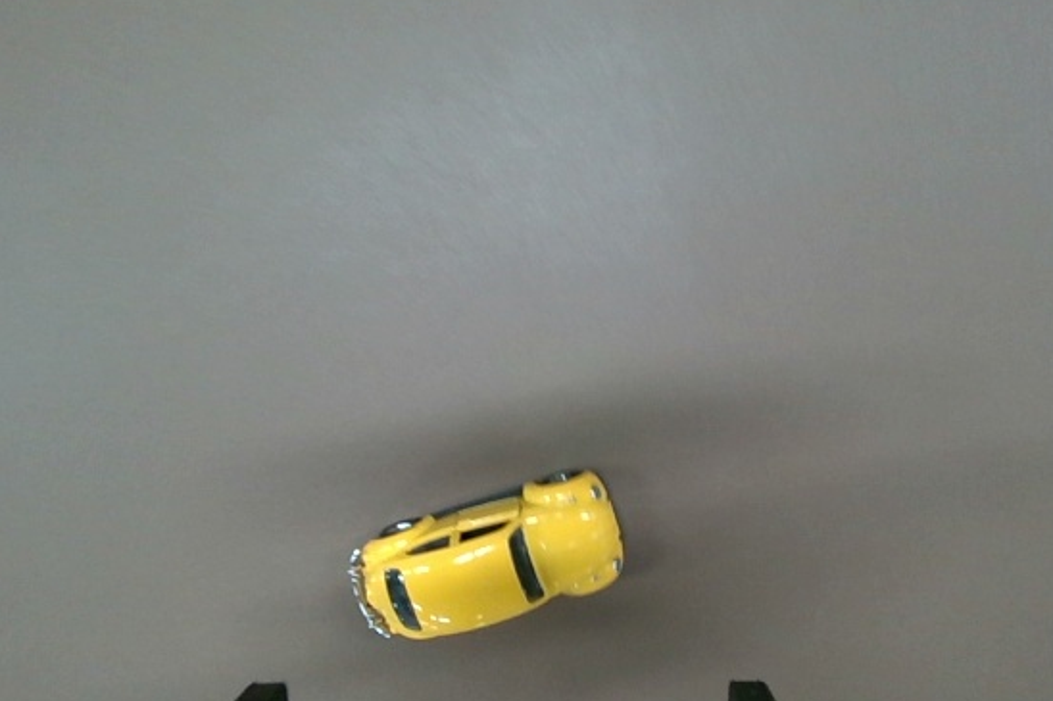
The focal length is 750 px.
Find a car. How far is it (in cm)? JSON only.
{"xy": [492, 565], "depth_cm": 27.8}
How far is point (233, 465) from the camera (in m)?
0.303
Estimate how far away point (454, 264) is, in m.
0.289
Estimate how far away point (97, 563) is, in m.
0.310
